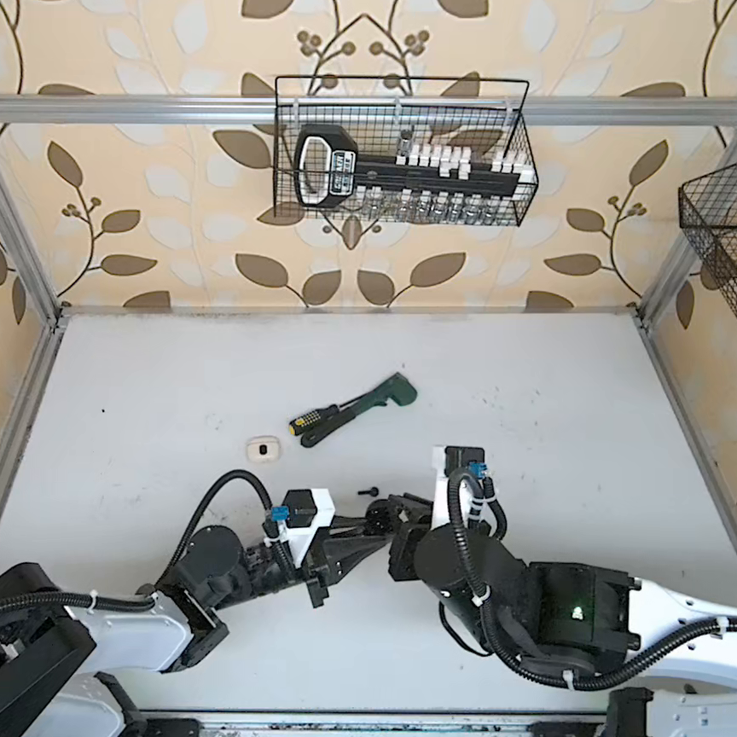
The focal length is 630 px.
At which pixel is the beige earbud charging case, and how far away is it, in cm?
(258, 449), 100.3 cm
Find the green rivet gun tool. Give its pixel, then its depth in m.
(313, 426), 1.038 m
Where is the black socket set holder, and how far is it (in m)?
(330, 169), 0.849 m
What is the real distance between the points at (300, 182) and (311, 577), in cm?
52.2
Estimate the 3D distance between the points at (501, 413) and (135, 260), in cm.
72.3
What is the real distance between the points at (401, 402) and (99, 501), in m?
0.52
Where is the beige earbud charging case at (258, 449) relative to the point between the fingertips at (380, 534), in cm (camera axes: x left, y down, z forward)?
16.4, -6.5, 27.6
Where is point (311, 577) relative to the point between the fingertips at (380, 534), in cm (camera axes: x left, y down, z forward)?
8.0, 3.3, -5.4
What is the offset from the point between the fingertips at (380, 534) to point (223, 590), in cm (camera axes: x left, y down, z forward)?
17.2, 3.9, -7.6
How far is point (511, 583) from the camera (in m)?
0.51
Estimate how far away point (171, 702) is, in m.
0.80
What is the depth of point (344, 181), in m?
0.86
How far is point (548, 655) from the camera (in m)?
0.49
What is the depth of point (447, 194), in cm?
87.8
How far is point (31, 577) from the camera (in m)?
0.49
